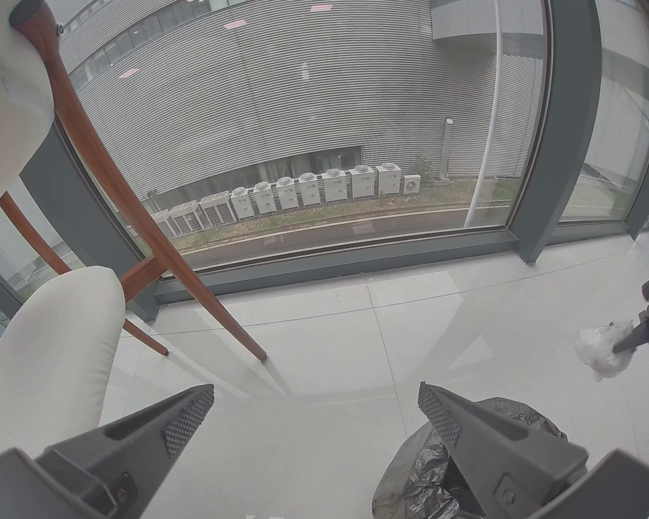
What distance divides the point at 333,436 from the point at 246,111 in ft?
2.45

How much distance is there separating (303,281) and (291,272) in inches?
2.03

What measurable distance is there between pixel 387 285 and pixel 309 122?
1.636 feet

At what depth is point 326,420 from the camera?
1.307ft

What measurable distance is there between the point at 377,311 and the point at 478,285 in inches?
13.79

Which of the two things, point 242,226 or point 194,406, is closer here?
point 194,406

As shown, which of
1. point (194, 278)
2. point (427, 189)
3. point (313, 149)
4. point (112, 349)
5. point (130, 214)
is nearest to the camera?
point (112, 349)

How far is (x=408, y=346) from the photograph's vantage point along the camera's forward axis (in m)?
0.51

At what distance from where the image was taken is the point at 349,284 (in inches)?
26.63

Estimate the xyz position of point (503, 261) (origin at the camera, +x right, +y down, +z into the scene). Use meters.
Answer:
(0.658, -0.009, 0.678)

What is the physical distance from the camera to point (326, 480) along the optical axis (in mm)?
304

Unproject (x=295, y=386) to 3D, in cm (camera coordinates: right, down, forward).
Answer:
(-6.7, 30.0, 46.2)

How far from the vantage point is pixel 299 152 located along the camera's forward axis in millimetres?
523

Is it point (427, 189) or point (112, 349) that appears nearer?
point (112, 349)

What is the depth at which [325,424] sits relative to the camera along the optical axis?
0.39 m

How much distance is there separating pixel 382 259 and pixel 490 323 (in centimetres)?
37.5

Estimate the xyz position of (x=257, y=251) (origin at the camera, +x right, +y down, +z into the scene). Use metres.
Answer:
(-0.222, -0.030, 0.709)

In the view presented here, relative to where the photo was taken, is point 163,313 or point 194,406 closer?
point 194,406

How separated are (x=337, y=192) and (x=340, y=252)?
0.20m

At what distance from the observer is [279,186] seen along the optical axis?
574 millimetres

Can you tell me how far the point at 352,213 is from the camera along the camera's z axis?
25.95 inches

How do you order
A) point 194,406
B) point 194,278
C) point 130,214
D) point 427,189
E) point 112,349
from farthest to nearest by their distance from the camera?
point 427,189, point 194,278, point 130,214, point 112,349, point 194,406

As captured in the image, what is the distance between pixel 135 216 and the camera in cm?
20.0
